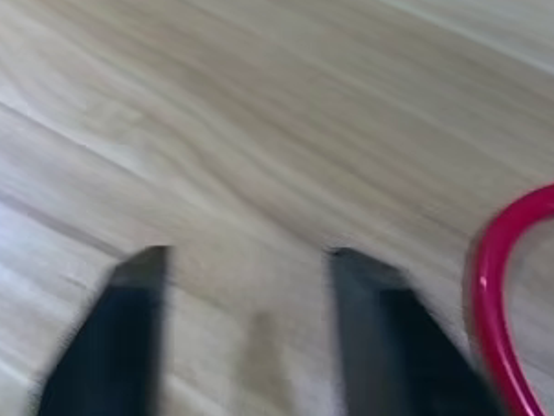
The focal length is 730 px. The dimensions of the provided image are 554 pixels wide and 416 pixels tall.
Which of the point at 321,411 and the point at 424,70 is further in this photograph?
the point at 424,70

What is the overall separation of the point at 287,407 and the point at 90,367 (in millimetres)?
80

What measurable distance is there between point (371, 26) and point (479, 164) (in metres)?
0.05

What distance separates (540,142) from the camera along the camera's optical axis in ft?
0.61

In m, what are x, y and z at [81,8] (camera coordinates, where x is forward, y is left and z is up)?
(0.201, 0.056, 0.056)

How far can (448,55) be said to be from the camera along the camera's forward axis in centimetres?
19.6

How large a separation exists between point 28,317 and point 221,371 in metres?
0.05

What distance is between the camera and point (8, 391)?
15.7 centimetres

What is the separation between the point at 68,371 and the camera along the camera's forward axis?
8.5 cm

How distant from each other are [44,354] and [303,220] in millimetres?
69

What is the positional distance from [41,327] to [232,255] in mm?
48

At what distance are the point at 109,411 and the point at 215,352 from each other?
0.276 feet

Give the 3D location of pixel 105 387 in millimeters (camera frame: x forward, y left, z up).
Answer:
(82, 20, -21)

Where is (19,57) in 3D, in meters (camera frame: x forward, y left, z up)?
(0.194, 0.072, 0.042)

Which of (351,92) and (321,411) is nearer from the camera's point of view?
(321,411)

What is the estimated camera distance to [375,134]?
0.19 meters

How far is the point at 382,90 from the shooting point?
0.627ft

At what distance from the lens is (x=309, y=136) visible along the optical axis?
18.5 centimetres

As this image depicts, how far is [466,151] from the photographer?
18.5 centimetres

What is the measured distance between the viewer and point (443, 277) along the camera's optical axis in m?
0.17

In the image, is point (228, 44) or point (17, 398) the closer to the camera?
point (17, 398)
